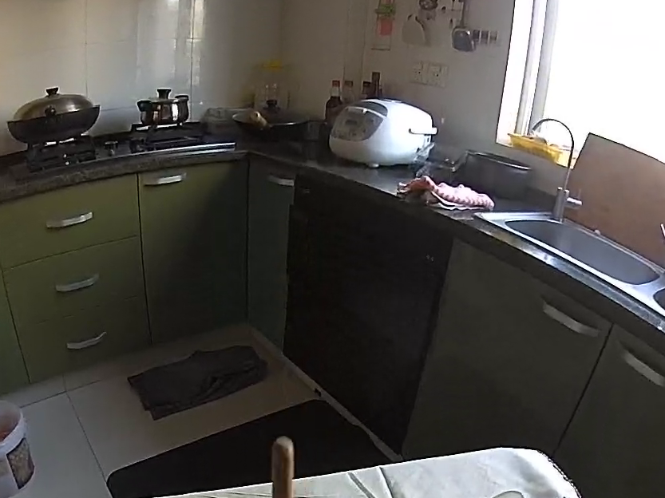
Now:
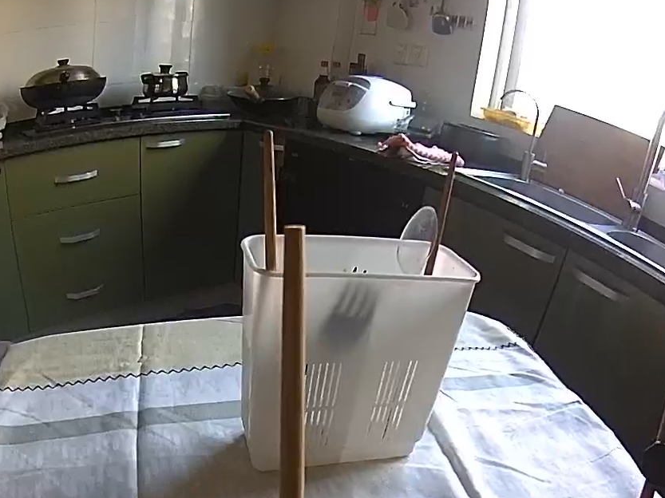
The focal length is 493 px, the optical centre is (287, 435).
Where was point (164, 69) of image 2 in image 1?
[163, 93]
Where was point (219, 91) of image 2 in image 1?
[223, 114]
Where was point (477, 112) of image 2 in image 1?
[504, 139]
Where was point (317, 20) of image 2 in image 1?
[326, 34]
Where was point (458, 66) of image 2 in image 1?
[482, 87]
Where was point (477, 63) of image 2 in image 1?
[502, 84]
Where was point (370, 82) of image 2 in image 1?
[386, 108]
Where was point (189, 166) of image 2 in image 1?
[192, 202]
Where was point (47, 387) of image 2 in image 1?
out of view
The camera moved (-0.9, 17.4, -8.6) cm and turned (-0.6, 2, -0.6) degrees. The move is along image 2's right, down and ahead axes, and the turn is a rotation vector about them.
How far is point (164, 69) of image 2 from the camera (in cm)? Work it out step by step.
Same point in image 1: (163, 93)
Lens distortion: too large to triangulate
Depth by eye ~ 146.8 cm
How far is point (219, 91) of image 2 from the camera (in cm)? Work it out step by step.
Same point in image 1: (223, 114)
Lens distortion: too large to triangulate
Depth by eye ~ 176.6 cm
